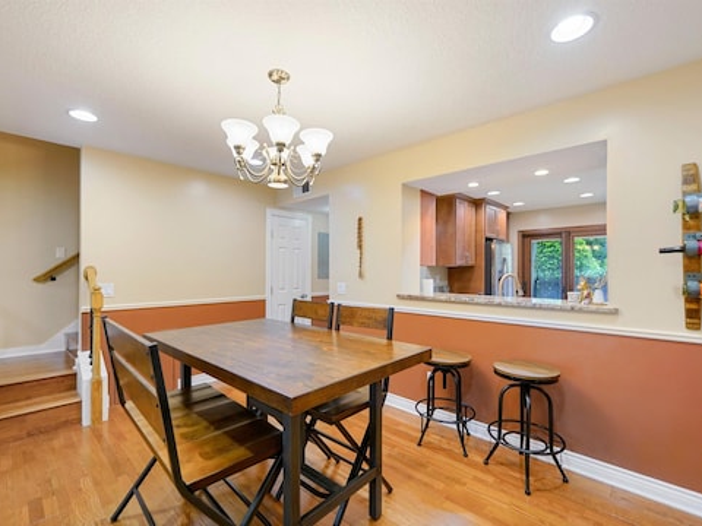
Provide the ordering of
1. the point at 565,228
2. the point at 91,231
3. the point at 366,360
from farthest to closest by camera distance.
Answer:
the point at 565,228
the point at 91,231
the point at 366,360

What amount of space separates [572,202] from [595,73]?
3.44 meters

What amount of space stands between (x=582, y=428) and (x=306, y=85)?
108 inches

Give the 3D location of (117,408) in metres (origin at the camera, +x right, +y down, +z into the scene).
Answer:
(-2.09, 1.30, 3.12)

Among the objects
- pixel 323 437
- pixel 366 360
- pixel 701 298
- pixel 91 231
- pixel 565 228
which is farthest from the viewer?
pixel 565 228

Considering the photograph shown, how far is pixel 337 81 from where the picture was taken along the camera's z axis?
6.74ft

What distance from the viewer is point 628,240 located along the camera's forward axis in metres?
2.10

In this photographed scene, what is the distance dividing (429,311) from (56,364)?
365 cm

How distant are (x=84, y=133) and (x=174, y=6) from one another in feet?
6.58

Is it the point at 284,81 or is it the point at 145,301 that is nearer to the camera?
the point at 284,81

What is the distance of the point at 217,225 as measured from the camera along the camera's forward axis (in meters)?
4.08

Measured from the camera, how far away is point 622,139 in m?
2.12

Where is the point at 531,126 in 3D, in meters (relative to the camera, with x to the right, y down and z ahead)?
(1.26, -0.95, 2.45)

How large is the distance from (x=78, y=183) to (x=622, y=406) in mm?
5514

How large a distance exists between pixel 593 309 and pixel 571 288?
11.6ft

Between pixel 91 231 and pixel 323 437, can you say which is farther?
pixel 91 231

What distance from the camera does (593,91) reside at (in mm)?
2183

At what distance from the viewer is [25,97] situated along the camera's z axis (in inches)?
88.7

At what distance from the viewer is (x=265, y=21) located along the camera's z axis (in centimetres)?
156

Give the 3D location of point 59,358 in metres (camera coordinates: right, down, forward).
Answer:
(-3.06, 1.01, 3.64)

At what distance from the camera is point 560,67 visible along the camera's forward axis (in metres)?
1.92

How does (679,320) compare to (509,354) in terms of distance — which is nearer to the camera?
(679,320)

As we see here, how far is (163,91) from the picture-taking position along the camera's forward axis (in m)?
2.18
